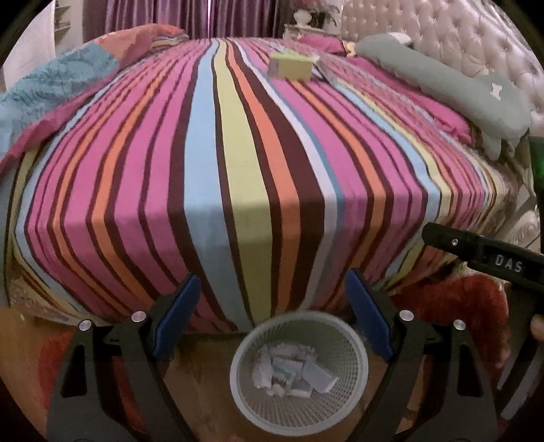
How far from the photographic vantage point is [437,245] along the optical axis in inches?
4.80

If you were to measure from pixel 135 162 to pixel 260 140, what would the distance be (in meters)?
0.13

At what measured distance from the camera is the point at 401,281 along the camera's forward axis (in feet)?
1.26

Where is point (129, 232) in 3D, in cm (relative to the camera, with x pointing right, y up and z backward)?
(-12.1, -0.9, -14.8)

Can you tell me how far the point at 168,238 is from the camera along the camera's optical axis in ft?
0.52

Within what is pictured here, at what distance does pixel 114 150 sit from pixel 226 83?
0.735ft

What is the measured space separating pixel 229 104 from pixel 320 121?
119 millimetres

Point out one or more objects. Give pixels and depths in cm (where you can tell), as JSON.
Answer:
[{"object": "yellow-green box", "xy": [291, 68], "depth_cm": 32.4}, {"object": "red rug", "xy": [452, 306]}, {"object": "grey-green pillow", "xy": [458, 85]}, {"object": "tufted headboard", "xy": [442, 30]}, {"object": "round white mesh wastebasket", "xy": [353, 370]}]

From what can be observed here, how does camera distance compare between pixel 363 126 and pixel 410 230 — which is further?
pixel 363 126

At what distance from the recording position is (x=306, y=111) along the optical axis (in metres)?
0.25

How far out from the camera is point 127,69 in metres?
0.41

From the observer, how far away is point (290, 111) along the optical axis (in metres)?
0.25

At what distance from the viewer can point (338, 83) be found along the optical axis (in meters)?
0.38

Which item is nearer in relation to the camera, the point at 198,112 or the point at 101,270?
the point at 101,270

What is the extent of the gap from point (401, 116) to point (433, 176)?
193 mm

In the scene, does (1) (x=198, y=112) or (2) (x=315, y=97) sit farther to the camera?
(2) (x=315, y=97)

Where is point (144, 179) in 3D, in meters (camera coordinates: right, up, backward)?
(-0.115, 0.038, -0.161)

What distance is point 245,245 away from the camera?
0.18 meters
